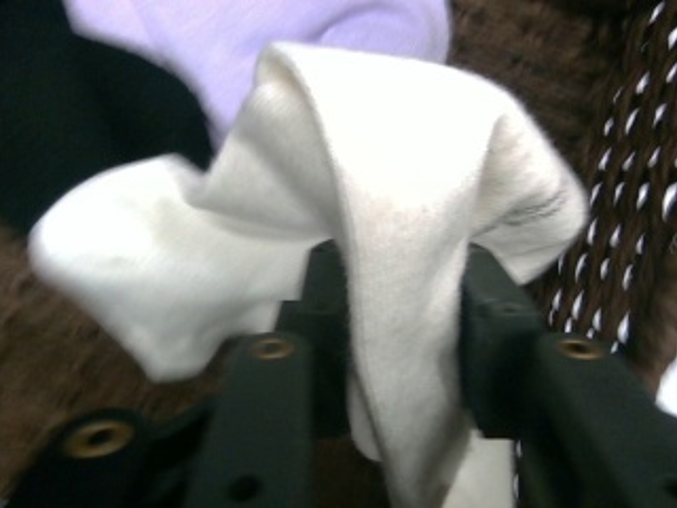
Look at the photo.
Input: What depth would a depth sensor at the camera report for the spot at pixel <119, 236>?
Output: 11.6 cm.
Input: At which pixel can you see a black cloth, and how far away, in cm?
Output: <22, 96>, 13.5 cm
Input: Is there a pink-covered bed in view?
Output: No.
